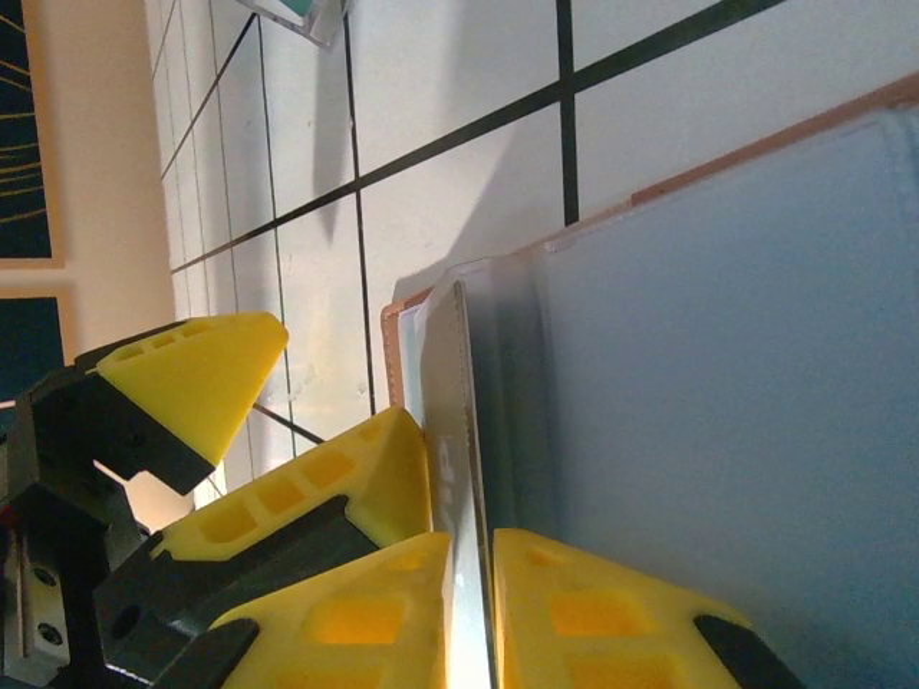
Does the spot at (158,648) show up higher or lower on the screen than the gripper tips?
lower
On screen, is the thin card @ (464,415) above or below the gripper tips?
above
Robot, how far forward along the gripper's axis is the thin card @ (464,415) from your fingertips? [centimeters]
around 2.4 centimeters
